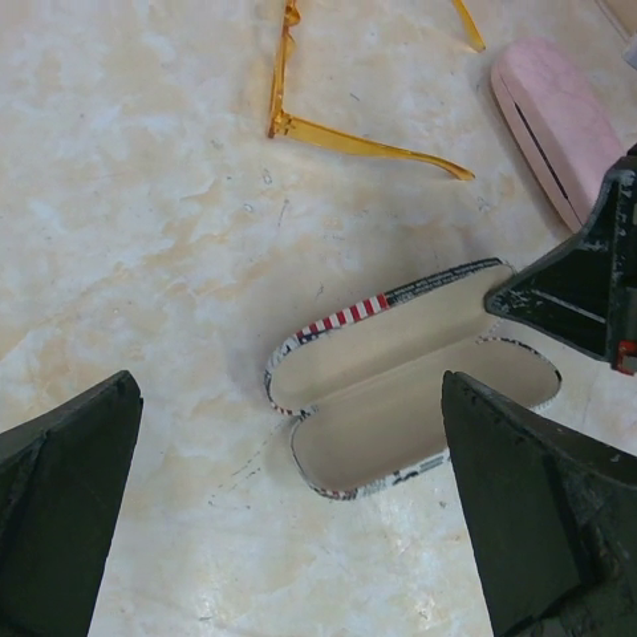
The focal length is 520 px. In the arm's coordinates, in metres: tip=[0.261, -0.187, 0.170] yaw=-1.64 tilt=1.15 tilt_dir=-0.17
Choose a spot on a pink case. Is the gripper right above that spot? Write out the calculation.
Pink case: pixel (568, 142)
Going straight down, the gripper lands at: (236, 423)
Offset right in the picture: about 0.213 m
Offset up in the picture: about 0.184 m
Picture right, in the arm's axes = (cos(yaw), sin(yaw)) = (cos(-1.64), sin(-1.64)) = (-0.069, -0.998)
Picture up, in the arm's axes = (-sin(yaw), cos(yaw)) = (0.998, -0.069)
Move = offset right * picture right + offset up * picture up = 0.213 * (-0.069, -0.998) + 0.184 * (0.998, -0.069) = (0.169, -0.225) m
Goal = tip + move = (0.261, -0.187) + (0.169, -0.225) = (0.430, -0.412) m
Length of the move = sqrt(0.169^2 + (-0.225)^2) = 0.281 m
Lined up (within 0.02 m)? 0.281 >= 0.02, so no
